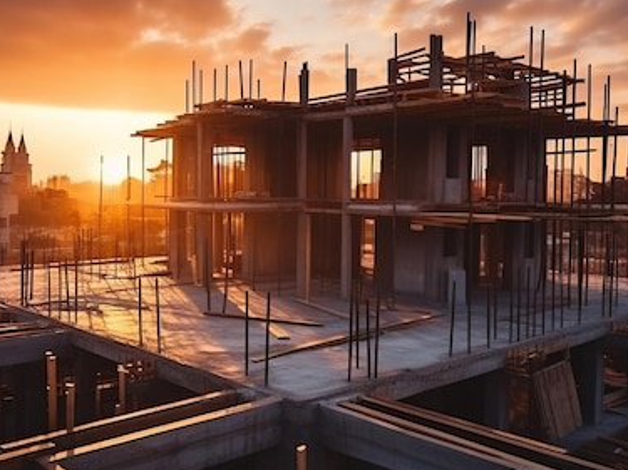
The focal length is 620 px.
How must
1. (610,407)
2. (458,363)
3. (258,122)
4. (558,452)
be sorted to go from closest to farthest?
(558,452) → (458,363) → (610,407) → (258,122)

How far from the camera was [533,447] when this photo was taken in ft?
29.8

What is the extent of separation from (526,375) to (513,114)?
9.65 meters

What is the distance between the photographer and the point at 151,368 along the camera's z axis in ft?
44.0

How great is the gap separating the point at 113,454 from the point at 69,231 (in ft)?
242

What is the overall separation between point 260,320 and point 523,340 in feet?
23.2

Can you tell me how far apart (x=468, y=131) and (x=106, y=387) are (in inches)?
640

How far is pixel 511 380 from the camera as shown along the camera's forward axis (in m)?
15.9

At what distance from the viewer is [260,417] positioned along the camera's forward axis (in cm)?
1046

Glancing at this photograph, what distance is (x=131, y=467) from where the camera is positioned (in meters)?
8.58

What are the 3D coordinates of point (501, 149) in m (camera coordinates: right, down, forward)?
(7.83, -3.60, 27.02)

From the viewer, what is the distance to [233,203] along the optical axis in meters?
22.8

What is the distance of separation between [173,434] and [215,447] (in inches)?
33.6

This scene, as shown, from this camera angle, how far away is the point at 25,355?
48.7 ft

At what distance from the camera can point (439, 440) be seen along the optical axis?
920cm

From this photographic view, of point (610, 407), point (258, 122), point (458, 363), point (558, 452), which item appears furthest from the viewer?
point (258, 122)

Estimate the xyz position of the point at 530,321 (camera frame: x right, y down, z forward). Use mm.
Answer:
(6478, 2639, 19451)

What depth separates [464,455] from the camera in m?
8.76

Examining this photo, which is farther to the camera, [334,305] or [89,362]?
[334,305]

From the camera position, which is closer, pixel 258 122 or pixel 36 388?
pixel 36 388

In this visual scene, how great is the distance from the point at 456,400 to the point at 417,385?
22.0 feet

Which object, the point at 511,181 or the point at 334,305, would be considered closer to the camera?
the point at 334,305

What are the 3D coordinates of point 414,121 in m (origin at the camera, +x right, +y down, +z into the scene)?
(3.62, -4.16, 23.11)
